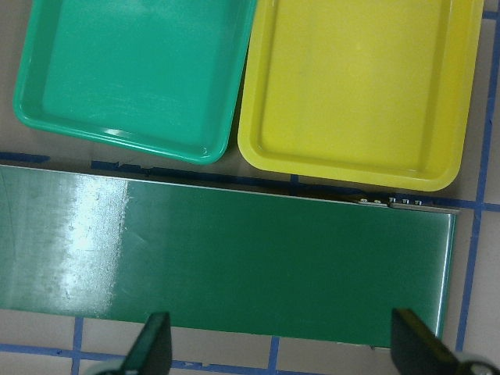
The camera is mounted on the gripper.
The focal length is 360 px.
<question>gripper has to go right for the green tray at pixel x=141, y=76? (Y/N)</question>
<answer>N</answer>
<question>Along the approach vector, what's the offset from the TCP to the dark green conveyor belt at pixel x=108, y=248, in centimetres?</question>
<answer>21.4</answer>
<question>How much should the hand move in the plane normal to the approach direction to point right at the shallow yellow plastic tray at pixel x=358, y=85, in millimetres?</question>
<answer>right: 117, then up: 150</answer>
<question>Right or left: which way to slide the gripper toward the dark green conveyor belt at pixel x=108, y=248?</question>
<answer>left</answer>
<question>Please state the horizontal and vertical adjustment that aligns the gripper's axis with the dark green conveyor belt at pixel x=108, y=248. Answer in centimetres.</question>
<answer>left: 16.1, then down: 2.9</answer>
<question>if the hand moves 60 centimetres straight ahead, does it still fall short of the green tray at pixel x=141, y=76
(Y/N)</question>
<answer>N</answer>
